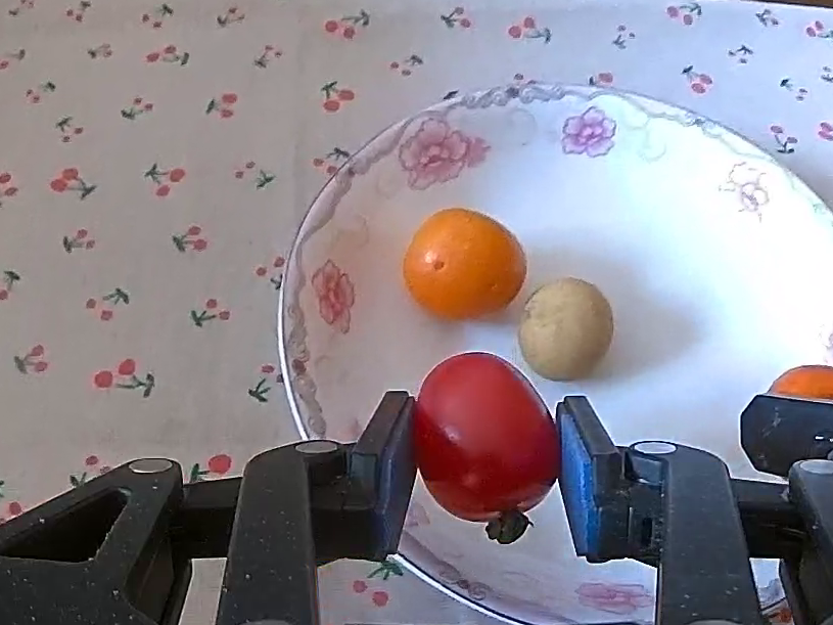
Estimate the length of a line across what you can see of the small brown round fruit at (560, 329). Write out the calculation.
True size: about 2.8 cm
Opposite edges: (517, 329), (613, 329)
Size in pixels = 613 - 517 = 96 px
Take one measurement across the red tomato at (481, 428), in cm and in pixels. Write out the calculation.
True size: about 3.3 cm
Opposite edges: (463, 354), (503, 515)
Size in pixels = sqrt((503 - 463)^2 + (515 - 354)^2) = 166 px
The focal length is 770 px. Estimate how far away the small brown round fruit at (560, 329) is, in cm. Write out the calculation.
Depth = focal length * true size / size in pixels = 770 * 2.8 / 96 = 22.5 cm
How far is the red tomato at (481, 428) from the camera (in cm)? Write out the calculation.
Depth = focal length * true size / size in pixels = 770 * 3.3 / 166 = 15.3 cm
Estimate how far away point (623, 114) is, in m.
0.274
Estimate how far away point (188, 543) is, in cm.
8.9
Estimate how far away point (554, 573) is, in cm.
18.6
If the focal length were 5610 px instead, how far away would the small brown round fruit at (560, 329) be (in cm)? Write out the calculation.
Depth = focal length * true size / size in pixels = 5610 * 2.8 / 96 = 163.6 cm
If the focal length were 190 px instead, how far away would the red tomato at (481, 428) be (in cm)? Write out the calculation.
Depth = focal length * true size / size in pixels = 190 * 3.3 / 166 = 3.8 cm
